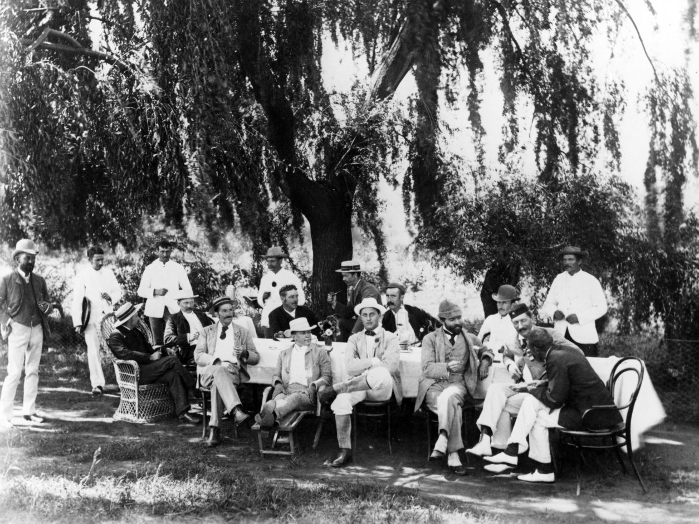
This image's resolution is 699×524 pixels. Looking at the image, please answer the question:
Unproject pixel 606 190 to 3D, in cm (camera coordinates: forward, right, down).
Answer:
(704, 282, -78)

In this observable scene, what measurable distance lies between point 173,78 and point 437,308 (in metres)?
3.98

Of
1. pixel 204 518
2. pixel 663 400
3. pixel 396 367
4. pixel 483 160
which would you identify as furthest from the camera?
pixel 483 160

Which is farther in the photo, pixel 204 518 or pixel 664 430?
pixel 664 430

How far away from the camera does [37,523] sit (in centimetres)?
357

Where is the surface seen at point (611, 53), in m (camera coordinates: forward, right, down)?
(6.93, 2.83, -2.25)

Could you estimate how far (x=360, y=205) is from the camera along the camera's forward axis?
7.73 meters

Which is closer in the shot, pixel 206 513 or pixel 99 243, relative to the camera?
pixel 206 513

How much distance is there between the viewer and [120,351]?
223 inches

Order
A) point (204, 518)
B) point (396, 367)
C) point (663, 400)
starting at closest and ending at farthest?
point (204, 518), point (396, 367), point (663, 400)

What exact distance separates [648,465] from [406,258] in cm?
378

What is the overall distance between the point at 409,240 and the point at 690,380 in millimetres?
3286

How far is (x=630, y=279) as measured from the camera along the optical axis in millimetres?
7005

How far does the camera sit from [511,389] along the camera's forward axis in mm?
4547

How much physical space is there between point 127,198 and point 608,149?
221 inches

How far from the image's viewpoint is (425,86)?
7.68 meters

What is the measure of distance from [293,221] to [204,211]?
109cm

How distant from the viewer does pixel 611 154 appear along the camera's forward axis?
7.03 m

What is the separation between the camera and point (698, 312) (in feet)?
21.9

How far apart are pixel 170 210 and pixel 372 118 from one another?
2714mm

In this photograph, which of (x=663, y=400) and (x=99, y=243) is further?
(x=99, y=243)

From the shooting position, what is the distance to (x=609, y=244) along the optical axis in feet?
23.0

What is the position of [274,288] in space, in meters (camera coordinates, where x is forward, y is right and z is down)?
(7.11, -0.83, 0.30)
